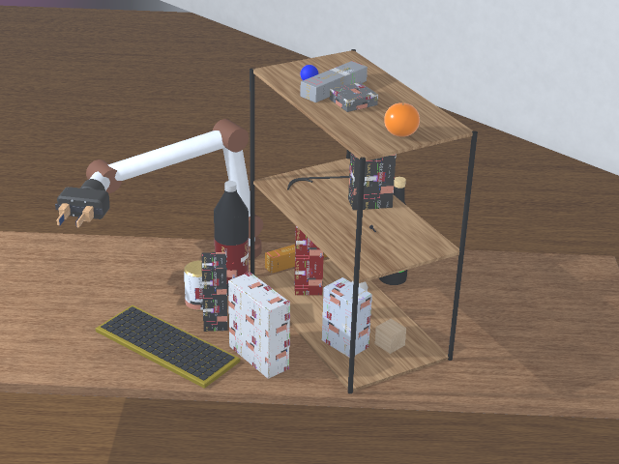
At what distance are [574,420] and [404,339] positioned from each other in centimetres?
139.1

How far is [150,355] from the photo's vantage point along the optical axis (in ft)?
8.903

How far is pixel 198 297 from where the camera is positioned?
2.875 metres

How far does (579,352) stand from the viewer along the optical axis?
9.144 ft

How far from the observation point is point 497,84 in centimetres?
578.7

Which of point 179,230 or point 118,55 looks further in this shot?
point 118,55

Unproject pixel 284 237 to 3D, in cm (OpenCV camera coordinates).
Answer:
(-10.7, 2.3, 491.7)

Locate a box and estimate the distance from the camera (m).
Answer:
(215, 291), 2.765 m

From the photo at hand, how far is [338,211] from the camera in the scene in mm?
2734

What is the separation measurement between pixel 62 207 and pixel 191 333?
44.1 centimetres

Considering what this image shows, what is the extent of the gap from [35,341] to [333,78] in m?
0.973

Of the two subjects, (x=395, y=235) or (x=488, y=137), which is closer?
(x=395, y=235)

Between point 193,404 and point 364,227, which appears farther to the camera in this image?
point 193,404

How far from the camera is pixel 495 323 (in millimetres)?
2884

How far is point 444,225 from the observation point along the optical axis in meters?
5.034

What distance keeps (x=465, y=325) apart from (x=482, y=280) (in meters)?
0.218

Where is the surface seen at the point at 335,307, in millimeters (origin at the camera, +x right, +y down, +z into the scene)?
(61, 181, 2704)

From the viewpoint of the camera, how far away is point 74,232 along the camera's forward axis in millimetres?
4910
